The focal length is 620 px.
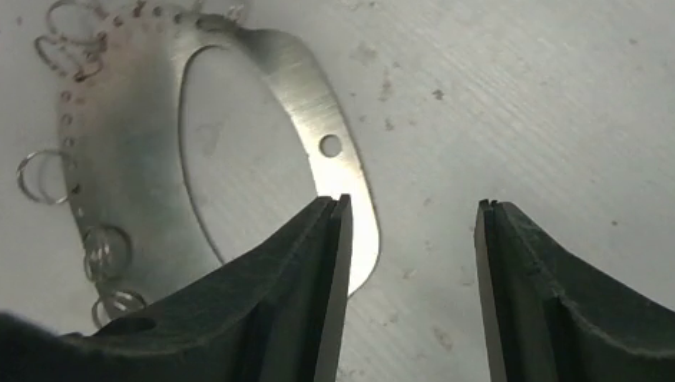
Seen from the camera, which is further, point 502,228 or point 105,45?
point 105,45

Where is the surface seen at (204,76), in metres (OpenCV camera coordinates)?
(-0.054, -0.047, 0.261)

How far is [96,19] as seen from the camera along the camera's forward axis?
273 millimetres

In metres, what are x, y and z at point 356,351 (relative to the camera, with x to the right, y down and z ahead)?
(0.008, 0.061, 0.245)

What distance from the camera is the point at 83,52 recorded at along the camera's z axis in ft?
0.90

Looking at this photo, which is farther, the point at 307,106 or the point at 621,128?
the point at 307,106

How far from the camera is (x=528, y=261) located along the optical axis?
9.7 cm

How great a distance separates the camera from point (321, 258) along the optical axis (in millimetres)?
115

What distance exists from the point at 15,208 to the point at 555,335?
0.27 m

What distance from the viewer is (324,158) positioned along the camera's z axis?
24.8 cm

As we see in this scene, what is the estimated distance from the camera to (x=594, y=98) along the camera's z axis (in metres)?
0.22

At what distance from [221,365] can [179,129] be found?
0.699 ft

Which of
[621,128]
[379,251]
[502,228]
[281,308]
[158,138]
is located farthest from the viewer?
[158,138]

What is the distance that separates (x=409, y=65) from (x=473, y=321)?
10.1cm

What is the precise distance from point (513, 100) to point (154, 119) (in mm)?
146

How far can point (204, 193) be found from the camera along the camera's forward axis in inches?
10.27

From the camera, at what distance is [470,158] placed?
0.763ft

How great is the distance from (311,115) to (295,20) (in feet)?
0.13

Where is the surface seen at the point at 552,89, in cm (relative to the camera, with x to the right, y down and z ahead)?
(8.1, -3.8, 22.5)

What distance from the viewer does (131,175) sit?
0.27 metres

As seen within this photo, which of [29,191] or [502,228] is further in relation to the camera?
[29,191]

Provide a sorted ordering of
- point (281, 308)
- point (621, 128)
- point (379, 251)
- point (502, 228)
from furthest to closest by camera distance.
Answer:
point (379, 251) → point (621, 128) → point (502, 228) → point (281, 308)

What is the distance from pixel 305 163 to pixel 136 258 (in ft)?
0.26
